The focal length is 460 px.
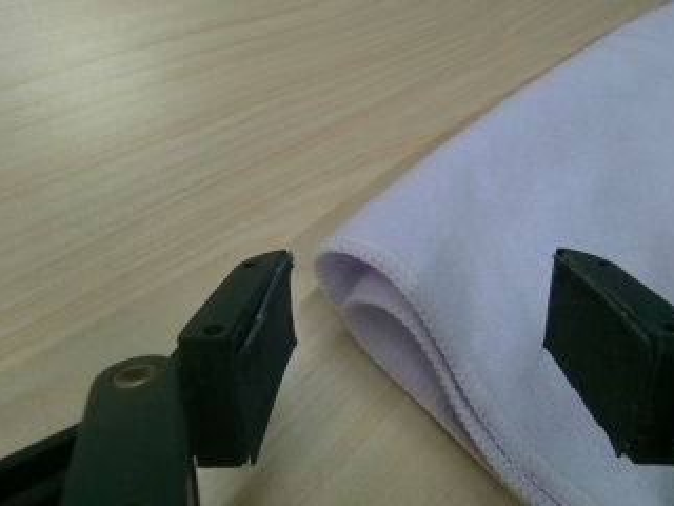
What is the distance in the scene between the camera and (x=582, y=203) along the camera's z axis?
18.0 centimetres

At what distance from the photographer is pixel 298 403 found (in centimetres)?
13.6

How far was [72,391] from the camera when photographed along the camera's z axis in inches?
5.04

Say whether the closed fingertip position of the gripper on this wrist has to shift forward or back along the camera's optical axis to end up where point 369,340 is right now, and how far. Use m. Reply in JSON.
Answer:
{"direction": "forward", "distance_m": 0.028}

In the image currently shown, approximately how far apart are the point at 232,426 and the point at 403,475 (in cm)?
7.8

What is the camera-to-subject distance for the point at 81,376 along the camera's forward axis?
130 mm

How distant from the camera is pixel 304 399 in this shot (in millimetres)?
136

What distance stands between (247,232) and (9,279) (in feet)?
0.23

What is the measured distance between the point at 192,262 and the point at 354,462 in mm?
81

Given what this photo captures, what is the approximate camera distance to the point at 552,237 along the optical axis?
16.8 cm

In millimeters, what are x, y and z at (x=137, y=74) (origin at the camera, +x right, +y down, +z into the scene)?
(-83, -75, 199)

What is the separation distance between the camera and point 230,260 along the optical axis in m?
0.16

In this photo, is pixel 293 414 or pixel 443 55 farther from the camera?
pixel 443 55

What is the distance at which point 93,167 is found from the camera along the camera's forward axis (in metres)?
0.17

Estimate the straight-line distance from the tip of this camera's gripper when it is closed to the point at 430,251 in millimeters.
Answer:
21

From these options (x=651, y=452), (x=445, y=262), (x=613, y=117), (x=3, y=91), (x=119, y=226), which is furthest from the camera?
(x=613, y=117)

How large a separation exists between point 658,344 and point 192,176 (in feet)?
0.51

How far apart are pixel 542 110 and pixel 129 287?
0.18m

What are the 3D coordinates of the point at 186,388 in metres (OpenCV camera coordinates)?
(-0.022, 0.020, 0.071)

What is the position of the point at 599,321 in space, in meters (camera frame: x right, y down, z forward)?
(0.046, 0.012, 0.076)

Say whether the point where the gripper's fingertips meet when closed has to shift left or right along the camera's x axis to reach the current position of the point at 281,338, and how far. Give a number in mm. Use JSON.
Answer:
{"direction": "left", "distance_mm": 31}

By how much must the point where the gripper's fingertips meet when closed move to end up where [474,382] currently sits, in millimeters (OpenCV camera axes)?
(16, 26, 3)

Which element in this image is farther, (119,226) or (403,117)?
(403,117)

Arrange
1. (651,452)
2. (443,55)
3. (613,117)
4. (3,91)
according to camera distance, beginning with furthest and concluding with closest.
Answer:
(443,55)
(613,117)
(3,91)
(651,452)

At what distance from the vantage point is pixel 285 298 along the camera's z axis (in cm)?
9.6

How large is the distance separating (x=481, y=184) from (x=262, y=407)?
12.3cm

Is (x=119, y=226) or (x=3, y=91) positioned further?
(x=3, y=91)
